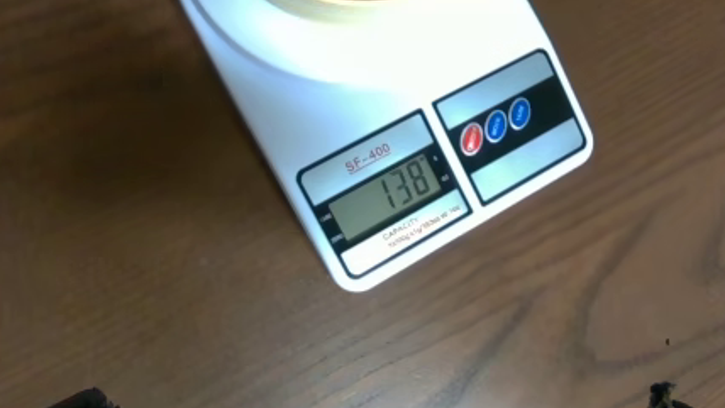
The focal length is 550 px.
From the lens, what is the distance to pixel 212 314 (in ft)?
0.82

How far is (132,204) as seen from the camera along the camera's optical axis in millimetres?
253

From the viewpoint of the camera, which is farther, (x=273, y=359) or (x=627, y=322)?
(x=627, y=322)

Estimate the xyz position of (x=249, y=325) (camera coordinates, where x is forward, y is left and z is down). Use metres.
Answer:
(0.253, 0.052, 0.056)

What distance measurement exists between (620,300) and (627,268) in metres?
0.02

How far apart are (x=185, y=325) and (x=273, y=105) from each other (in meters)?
0.11

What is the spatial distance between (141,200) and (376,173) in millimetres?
107

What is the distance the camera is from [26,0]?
26.0cm

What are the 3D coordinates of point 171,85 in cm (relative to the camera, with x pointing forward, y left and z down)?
(26.5, 8.9, -5.5)

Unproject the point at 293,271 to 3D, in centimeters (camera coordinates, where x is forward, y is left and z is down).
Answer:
(26.0, 3.2, 3.2)

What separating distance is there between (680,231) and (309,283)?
20.5cm

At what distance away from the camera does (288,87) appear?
0.25 metres

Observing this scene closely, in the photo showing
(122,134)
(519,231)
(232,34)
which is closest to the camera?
(232,34)

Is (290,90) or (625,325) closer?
(290,90)

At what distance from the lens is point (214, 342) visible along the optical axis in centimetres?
24.9

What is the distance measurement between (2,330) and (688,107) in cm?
36.4

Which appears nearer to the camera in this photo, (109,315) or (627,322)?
(109,315)

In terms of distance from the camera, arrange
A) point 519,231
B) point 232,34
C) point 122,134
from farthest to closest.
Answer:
point 519,231 > point 122,134 > point 232,34

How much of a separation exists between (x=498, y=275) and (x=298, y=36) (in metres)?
0.15

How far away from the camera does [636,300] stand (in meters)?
0.28

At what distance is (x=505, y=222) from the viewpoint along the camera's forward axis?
0.920 ft

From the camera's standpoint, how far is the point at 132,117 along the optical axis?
259 mm

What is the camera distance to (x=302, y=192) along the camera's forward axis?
245mm
